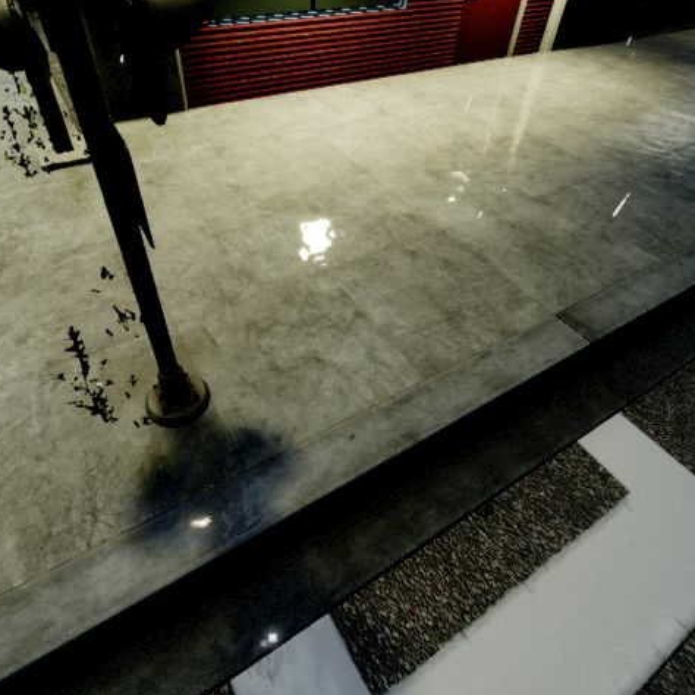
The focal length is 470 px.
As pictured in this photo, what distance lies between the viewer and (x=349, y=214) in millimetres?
4351

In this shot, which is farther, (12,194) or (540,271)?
(12,194)

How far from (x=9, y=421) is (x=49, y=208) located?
235cm

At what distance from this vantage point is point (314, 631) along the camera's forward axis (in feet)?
7.84

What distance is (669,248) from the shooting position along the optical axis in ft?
14.1

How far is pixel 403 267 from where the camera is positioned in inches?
152

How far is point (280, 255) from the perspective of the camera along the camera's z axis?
3865mm

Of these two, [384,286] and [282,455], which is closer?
[282,455]

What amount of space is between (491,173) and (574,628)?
4220mm

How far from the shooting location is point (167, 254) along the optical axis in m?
3.78

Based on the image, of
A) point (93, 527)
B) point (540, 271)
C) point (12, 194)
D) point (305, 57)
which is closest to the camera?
point (93, 527)

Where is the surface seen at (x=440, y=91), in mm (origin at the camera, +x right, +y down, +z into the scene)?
(1400, -3875, 6766)

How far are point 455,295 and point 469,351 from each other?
57 cm

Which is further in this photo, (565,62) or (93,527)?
(565,62)

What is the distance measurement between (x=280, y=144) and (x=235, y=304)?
2752mm

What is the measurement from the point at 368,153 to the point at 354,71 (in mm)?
2616

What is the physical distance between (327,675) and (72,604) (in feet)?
3.84

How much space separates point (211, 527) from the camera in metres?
2.37

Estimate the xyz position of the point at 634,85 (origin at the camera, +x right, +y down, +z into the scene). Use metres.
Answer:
(4.69, -4.31, 7.45)

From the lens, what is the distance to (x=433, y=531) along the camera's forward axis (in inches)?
105

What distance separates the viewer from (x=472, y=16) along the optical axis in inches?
295

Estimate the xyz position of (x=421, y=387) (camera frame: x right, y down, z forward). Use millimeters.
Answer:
(463, 239, 3027)

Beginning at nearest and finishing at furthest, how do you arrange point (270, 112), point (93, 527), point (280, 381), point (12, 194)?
point (93, 527), point (280, 381), point (12, 194), point (270, 112)
